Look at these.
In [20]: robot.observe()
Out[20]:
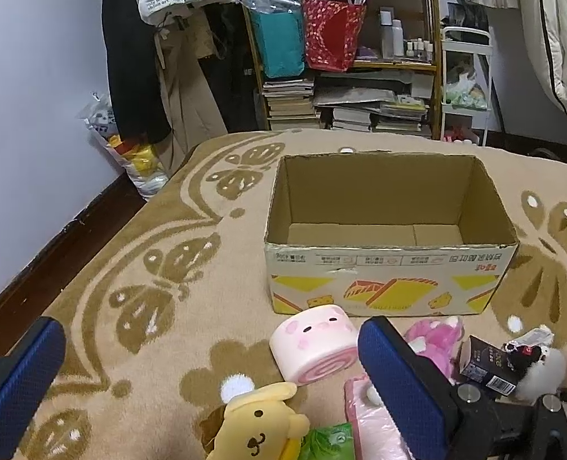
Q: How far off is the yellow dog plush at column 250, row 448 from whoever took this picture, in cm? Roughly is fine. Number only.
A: 22
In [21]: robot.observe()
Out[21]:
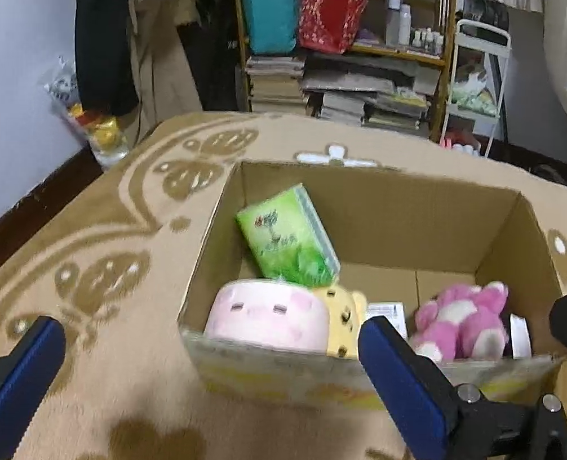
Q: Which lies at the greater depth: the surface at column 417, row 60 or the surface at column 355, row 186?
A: surface at column 417, row 60
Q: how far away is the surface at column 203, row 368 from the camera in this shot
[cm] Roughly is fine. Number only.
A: 20
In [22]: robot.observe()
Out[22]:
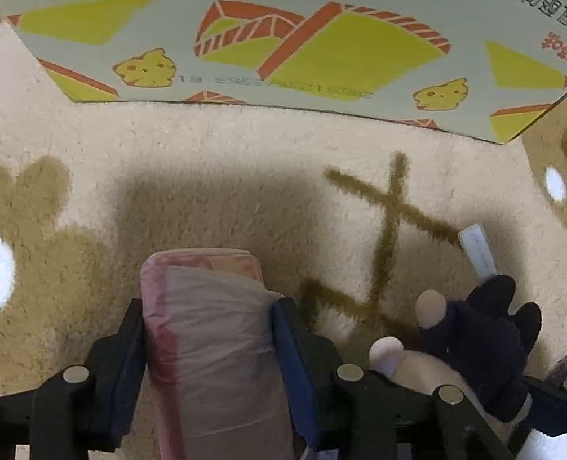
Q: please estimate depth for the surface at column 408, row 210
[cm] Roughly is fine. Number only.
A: 15
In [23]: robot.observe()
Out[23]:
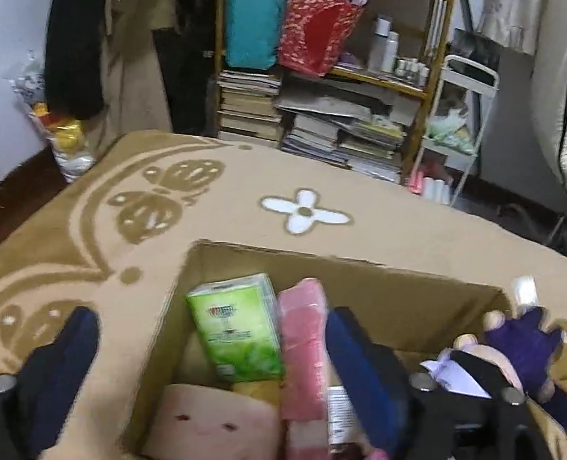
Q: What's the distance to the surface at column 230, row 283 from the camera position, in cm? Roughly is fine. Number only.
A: 23
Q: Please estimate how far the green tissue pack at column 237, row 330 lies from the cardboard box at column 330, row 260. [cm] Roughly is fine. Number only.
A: 8
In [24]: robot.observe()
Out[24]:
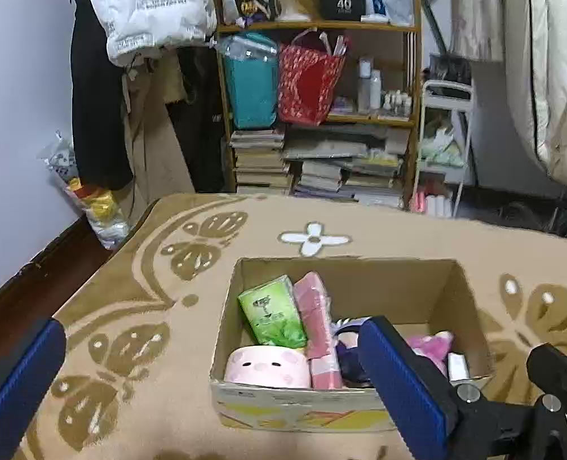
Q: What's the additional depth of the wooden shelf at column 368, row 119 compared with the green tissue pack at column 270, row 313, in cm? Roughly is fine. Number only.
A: 80
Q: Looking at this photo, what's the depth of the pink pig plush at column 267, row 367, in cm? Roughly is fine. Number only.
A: 28
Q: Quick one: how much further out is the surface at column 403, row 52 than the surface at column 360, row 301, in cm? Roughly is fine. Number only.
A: 79
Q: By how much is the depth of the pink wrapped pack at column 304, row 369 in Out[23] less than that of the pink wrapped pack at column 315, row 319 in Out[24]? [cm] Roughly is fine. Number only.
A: 12
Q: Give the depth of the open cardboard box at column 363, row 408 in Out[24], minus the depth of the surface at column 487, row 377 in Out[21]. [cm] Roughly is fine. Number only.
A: 10
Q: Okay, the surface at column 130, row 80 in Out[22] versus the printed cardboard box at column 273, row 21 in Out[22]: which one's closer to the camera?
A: printed cardboard box at column 273, row 21 in Out[22]
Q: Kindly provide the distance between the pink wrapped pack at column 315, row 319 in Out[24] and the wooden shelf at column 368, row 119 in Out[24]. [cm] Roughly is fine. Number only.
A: 98
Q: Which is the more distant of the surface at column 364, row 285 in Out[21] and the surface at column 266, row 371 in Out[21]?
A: surface at column 364, row 285 in Out[21]
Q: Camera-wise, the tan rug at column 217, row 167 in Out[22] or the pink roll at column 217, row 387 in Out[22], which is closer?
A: pink roll
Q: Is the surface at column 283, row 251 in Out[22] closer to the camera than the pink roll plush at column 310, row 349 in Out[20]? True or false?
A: True
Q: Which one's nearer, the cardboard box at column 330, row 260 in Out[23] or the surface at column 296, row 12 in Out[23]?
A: cardboard box at column 330, row 260 in Out[23]
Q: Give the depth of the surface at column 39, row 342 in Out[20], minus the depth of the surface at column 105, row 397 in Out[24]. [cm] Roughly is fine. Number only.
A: -25
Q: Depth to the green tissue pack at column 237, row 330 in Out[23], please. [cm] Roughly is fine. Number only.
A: 22
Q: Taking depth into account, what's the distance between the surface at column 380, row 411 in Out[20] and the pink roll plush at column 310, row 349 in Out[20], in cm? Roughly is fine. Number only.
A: 9
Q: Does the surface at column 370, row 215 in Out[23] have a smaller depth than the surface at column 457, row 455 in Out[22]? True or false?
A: False
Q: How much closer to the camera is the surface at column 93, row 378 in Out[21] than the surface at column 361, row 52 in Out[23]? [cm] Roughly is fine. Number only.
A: 80
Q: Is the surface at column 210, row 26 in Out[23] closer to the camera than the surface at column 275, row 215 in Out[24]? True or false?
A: False
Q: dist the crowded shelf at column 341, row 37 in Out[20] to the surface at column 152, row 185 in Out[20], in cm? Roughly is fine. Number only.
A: 91
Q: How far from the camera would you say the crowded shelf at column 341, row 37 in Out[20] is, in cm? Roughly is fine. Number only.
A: 101
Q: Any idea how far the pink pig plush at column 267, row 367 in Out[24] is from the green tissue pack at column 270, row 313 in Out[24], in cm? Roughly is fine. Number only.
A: 7
